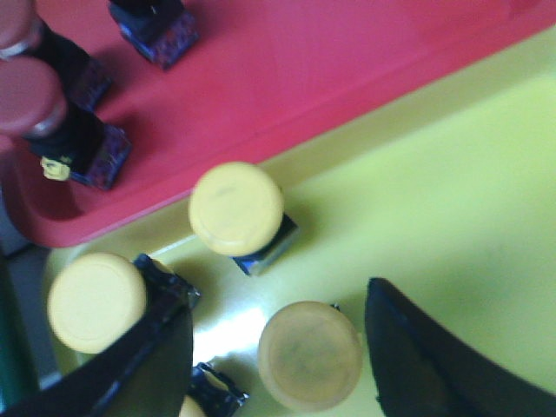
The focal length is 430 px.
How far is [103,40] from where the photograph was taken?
0.286 metres

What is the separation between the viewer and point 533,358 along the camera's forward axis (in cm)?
21.2

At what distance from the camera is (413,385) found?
0.266ft

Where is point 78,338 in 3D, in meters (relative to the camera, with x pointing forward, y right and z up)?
(0.164, -0.075, -0.053)

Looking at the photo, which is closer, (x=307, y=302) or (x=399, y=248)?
(x=307, y=302)

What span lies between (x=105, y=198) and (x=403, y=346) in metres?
0.216

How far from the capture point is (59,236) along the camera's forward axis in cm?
22.4

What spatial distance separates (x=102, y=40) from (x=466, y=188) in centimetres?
24.6

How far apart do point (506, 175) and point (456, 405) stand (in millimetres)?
206

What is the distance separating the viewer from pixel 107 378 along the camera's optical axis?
2.83 inches

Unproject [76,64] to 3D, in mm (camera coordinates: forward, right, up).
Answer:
(245, -113, 76)

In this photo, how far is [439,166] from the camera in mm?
242

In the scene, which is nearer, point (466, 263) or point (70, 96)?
point (466, 263)

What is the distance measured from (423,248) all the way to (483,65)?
0.330 feet

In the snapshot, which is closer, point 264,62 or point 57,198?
point 57,198

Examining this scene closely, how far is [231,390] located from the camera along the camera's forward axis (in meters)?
0.206

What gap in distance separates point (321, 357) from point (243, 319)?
0.086 metres

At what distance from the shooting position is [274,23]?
0.277 m

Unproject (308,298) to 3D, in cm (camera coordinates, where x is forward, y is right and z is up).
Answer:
(23.2, 1.8, -5.4)

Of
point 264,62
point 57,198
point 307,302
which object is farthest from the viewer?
point 264,62

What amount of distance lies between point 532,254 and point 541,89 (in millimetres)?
97

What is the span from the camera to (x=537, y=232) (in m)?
0.227

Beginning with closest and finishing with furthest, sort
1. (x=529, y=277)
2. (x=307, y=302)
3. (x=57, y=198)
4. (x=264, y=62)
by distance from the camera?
1. (x=307, y=302)
2. (x=529, y=277)
3. (x=57, y=198)
4. (x=264, y=62)
